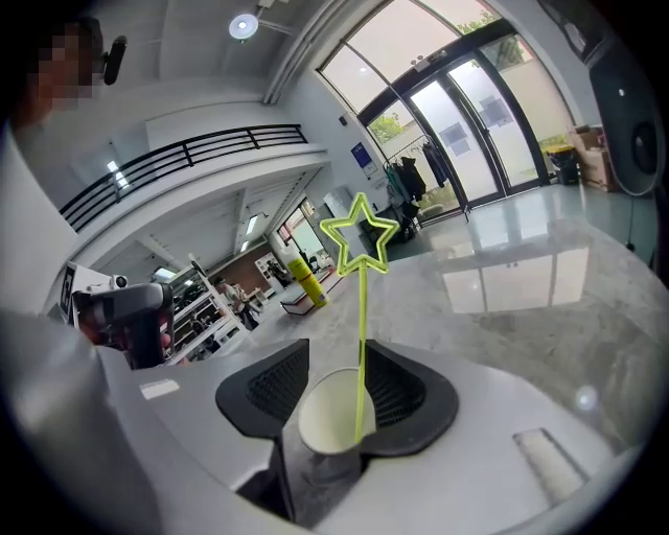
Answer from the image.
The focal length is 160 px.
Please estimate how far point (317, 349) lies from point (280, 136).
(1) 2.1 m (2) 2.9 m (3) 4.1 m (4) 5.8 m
(3)
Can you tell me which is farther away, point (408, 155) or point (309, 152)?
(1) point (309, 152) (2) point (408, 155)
(1)
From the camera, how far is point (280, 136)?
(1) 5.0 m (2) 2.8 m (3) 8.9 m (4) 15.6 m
(2)
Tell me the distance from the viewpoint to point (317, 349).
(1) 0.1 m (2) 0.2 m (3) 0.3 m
(3)
